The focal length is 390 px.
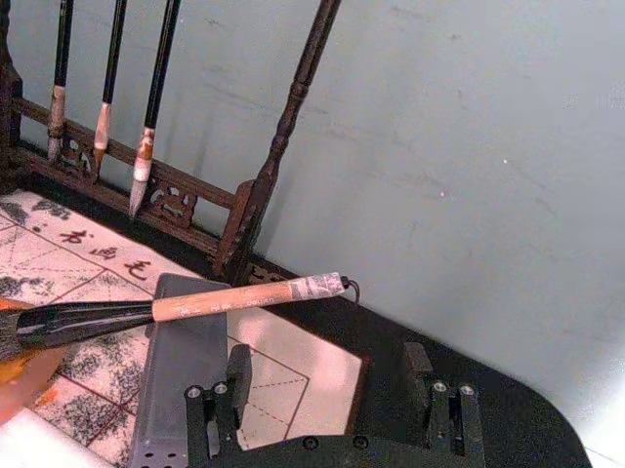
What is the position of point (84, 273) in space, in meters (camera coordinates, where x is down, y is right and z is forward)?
(0.034, -0.195, 0.329)

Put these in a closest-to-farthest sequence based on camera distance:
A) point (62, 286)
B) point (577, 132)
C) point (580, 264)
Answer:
point (62, 286) < point (577, 132) < point (580, 264)

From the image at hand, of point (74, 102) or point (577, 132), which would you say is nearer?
point (577, 132)

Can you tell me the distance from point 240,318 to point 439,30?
311 mm

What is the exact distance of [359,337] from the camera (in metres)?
0.395

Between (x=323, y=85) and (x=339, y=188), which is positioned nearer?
(x=323, y=85)

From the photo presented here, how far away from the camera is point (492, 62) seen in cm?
33.1

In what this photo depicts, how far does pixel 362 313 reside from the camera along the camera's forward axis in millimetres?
437

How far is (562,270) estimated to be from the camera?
1.240 feet

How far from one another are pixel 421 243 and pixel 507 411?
0.187 metres

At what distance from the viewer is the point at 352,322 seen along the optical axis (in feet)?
1.357

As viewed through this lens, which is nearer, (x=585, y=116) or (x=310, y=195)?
(x=585, y=116)

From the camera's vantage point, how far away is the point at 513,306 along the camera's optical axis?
40.6 centimetres

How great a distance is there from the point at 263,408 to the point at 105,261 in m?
0.197

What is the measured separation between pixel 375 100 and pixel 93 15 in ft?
1.072

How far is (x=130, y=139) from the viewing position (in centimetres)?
46.4

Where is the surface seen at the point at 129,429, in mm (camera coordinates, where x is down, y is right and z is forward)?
(120, -111, 233)

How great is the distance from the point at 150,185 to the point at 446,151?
0.273 metres

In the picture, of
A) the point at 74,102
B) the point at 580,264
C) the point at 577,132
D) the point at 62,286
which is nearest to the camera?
the point at 62,286

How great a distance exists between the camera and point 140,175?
0.311 m

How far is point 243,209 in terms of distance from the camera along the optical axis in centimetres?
31.0

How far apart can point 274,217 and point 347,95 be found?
0.158m

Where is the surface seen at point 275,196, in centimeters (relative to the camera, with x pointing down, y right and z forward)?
(-4.3, -3.9, 43.7)
